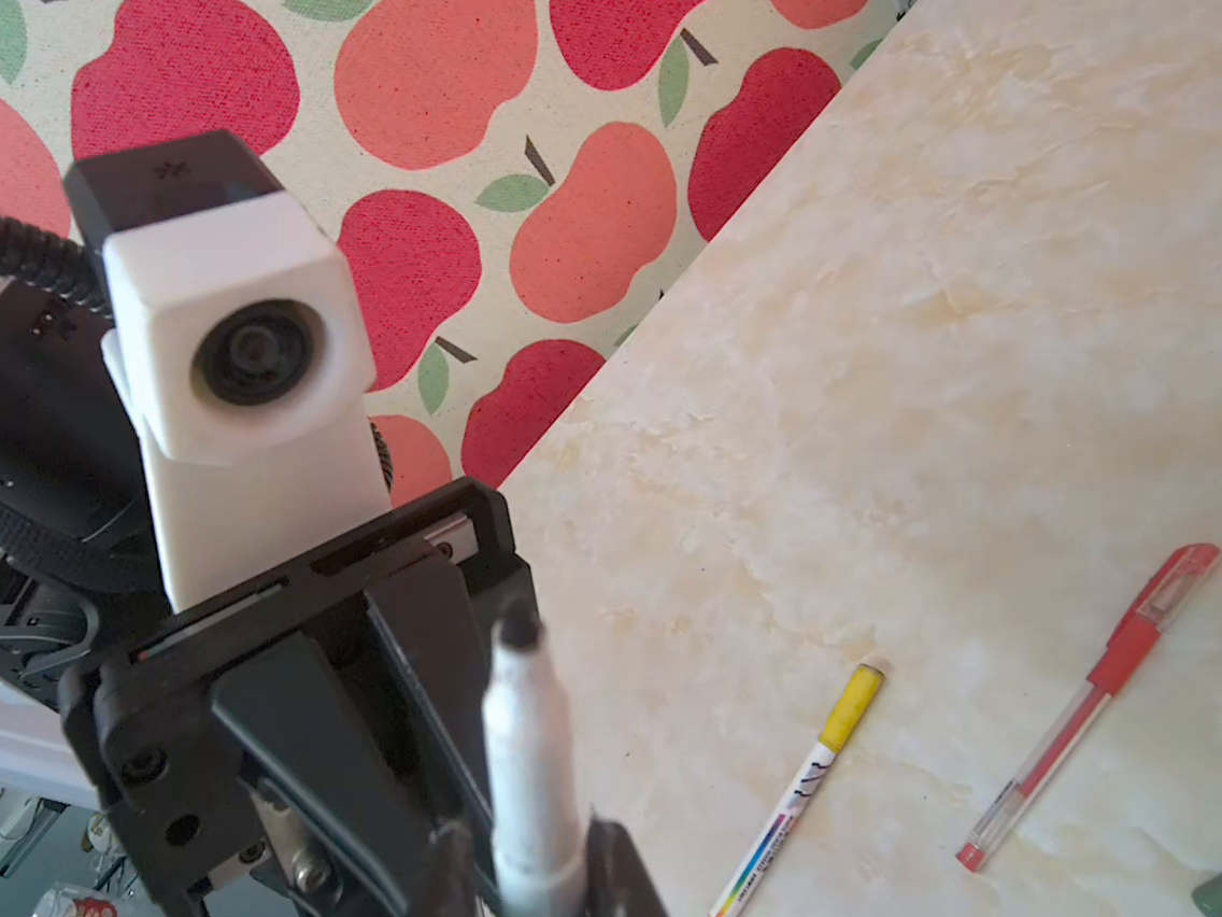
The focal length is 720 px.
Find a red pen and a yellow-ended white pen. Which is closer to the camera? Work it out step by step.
Red pen: pixel (1194, 560), depth ≈ 28.5 cm
Yellow-ended white pen: pixel (864, 686), depth ≈ 34.6 cm
Comparison: 28.5 < 34.6
Closer to the camera: red pen
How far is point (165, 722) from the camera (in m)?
0.117
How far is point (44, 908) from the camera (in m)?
0.753
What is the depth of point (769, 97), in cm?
69.1
